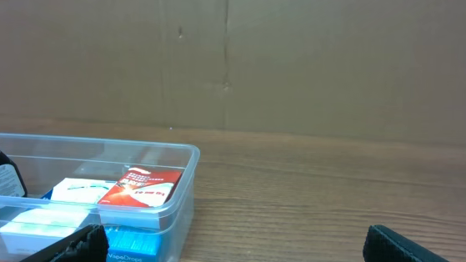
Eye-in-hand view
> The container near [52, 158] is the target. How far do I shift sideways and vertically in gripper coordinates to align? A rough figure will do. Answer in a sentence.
Move 257 millimetres to the left and 110 millimetres down.
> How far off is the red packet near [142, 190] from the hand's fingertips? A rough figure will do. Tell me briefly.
243 millimetres in a straight line.
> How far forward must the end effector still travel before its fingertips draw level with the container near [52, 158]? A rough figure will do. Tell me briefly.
Around 263 millimetres forward.
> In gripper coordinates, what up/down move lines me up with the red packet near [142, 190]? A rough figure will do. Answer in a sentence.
You'd move 112 millimetres down.
